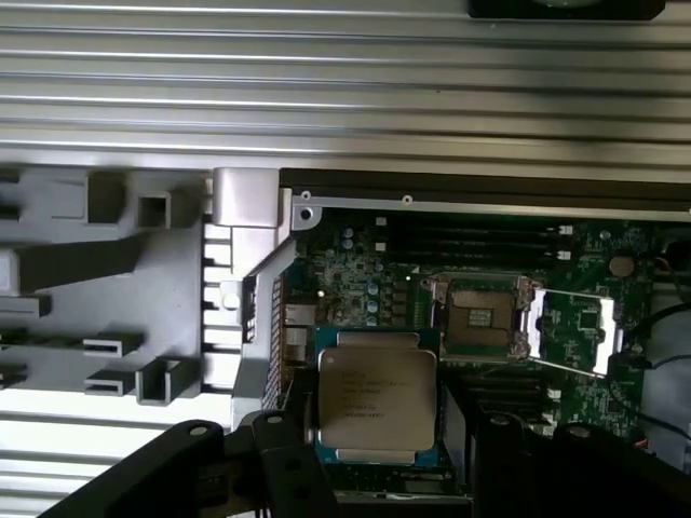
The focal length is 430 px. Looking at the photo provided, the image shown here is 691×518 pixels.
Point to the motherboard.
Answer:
(363, 282)

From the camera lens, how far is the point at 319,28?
369 millimetres

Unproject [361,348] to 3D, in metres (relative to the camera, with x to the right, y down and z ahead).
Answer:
(0.005, 0.027, 0.138)

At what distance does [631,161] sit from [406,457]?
36.0 cm

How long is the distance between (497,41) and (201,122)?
26.7cm

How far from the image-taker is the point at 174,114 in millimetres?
373

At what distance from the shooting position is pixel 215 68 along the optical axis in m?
0.370

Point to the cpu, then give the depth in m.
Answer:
(375, 401), 0.136 m

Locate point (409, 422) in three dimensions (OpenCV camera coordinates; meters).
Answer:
(0.021, 0.051, 0.135)

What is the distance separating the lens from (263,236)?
0.702 feet

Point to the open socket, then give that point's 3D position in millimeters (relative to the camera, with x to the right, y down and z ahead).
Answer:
(477,319), at (112, 47, 358)

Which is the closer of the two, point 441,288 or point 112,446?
point 441,288

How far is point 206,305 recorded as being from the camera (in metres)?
0.386

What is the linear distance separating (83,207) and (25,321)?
0.137 meters

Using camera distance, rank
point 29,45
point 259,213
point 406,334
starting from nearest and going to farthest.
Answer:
1. point 406,334
2. point 259,213
3. point 29,45

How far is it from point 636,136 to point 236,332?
1.289ft

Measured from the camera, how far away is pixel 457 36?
36.6cm

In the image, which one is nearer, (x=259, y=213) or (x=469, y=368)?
(x=259, y=213)

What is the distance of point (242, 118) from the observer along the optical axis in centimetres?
37.2

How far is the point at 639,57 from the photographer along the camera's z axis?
1.179ft
